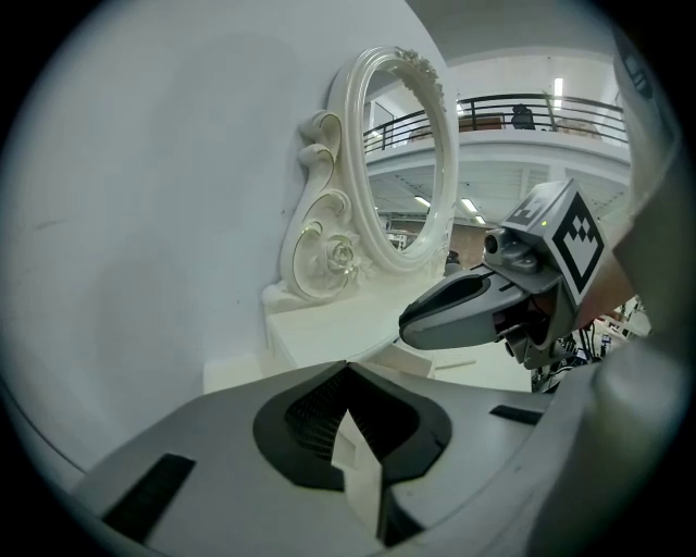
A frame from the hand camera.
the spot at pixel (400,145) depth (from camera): 260.2 centimetres
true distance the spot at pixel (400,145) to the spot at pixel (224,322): 378.4 centimetres
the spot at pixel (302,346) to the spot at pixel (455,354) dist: 34.9 centimetres
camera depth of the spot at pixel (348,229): 29.6 centimetres
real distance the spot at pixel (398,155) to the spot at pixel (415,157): 35.9 centimetres
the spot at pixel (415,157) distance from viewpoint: 244.7 centimetres
